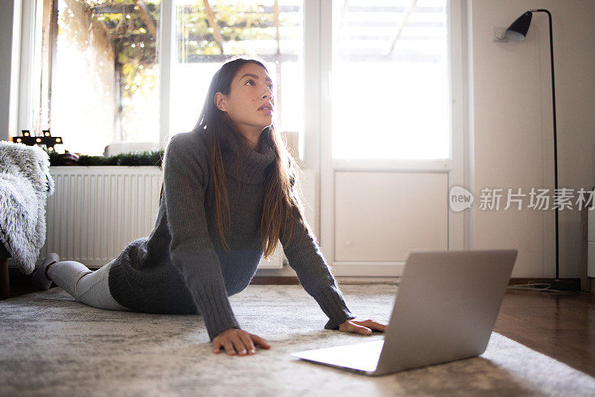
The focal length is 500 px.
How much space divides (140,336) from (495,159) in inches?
95.1

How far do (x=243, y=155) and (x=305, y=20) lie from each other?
1985mm

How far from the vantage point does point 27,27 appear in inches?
126

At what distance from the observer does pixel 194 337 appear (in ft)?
4.05

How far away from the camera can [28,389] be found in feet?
2.69

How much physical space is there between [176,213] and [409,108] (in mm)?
2298

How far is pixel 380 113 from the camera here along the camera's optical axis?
10.4 feet

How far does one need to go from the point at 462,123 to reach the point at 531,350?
2163 millimetres

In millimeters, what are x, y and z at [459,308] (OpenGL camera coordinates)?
(313, -212, -960)

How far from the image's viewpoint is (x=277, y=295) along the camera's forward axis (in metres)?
2.27

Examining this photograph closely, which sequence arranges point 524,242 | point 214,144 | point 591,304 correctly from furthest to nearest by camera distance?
point 524,242 > point 591,304 > point 214,144

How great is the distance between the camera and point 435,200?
306 centimetres

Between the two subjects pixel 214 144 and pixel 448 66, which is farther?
pixel 448 66

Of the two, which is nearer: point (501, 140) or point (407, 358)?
point (407, 358)

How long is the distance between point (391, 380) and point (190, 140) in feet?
2.64

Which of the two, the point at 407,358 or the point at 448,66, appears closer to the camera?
the point at 407,358

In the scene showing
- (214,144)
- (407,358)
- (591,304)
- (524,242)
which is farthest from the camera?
(524,242)

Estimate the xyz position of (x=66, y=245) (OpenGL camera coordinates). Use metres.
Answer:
(-1.33, -0.27, -2.89)

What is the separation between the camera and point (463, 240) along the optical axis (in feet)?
9.95

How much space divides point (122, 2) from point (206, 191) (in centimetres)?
245

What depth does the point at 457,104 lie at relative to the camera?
310cm

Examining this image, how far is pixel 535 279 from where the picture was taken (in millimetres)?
2937

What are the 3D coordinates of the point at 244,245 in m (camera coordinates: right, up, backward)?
(-0.16, -0.14, -1.46)
